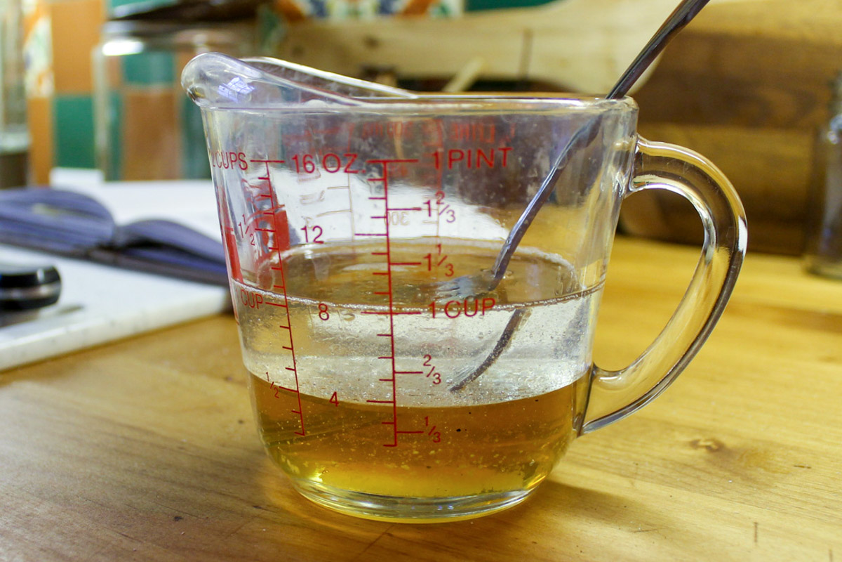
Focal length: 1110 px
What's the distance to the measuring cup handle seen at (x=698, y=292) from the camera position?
11.2 in
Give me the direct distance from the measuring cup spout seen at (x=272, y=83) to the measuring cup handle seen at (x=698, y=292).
4.7 in
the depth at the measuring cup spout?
10.5 in
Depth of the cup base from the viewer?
10.4 in
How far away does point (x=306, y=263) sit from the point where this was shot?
10.9 in
